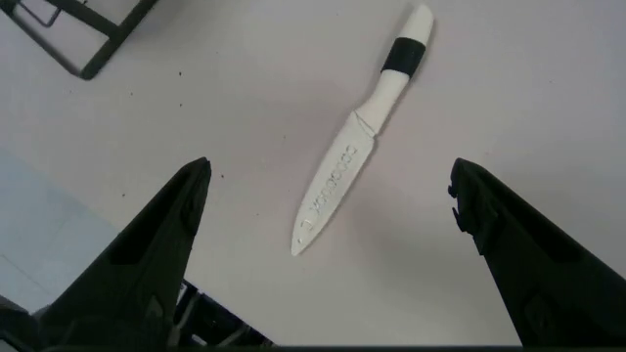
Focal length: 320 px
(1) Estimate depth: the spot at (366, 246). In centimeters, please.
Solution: 22.4cm or so.
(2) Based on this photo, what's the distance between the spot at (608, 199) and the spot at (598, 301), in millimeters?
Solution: Roughly 193mm.
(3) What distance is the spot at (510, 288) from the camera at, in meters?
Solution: I'd estimate 0.087m.
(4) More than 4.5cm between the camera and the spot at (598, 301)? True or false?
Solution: true
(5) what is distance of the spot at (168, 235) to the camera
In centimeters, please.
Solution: Maybe 8.2cm.
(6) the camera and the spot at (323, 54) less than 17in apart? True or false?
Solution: true
